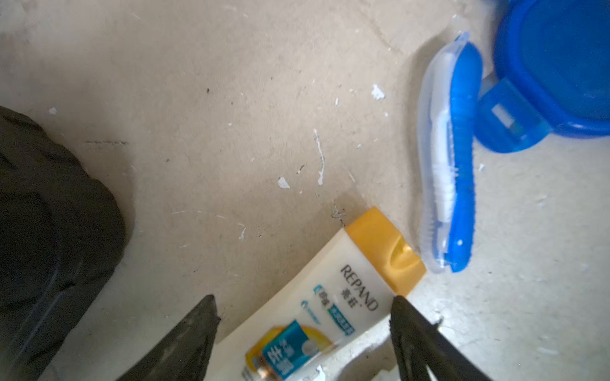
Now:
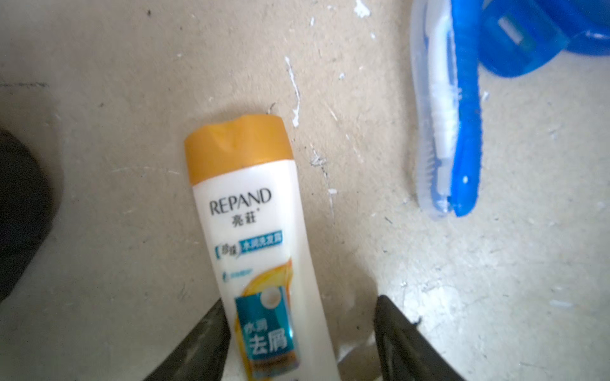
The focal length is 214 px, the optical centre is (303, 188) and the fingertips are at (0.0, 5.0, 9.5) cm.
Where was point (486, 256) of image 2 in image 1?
[480, 303]
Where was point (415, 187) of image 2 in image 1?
[419, 242]
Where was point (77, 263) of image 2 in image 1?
[141, 285]
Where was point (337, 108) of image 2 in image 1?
[355, 171]
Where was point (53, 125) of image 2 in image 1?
[130, 174]
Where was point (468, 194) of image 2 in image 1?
[462, 254]
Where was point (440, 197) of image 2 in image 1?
[439, 254]
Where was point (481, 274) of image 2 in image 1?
[476, 319]
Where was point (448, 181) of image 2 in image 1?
[445, 241]
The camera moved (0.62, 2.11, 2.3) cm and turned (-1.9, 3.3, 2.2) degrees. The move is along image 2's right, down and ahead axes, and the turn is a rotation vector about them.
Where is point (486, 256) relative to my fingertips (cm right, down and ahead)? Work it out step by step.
In image 1: (480, 303)
Lens distortion: small, but non-square pixels can throw off triangulation
Depth by eye ≈ 9.6 cm
Right of the camera ≈ 8.2 cm
Down from the camera ≈ 2.8 cm
From the fingertips = (right, down, depth) − fingertips = (8.2, 2.8, 9.6) − (0.0, 5.0, 9.5) = (8.2, -2.2, 0.1) cm
If I closed now, would that point be between the fingertips? no
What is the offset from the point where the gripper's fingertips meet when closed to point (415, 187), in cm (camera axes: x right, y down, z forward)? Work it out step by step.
In image 1: (419, 242)
Lens distortion: small, but non-square pixels can throw off triangulation
Depth by eye ≈ 9.7 cm
Right of the camera = (x − centre x) × depth ÷ focal length = (415 − 303) × 9.7 ÷ 214 = 5.1 cm
Down from the camera = (y − centre y) × depth ÷ focal length = (187 − 188) × 9.7 ÷ 214 = 0.0 cm
From the fingertips = (right, down, depth) − fingertips = (5.1, 0.0, 9.7) − (0.0, 5.0, 9.5) = (5.1, -5.0, 0.2) cm
If I closed now, would that point be between the fingertips? no
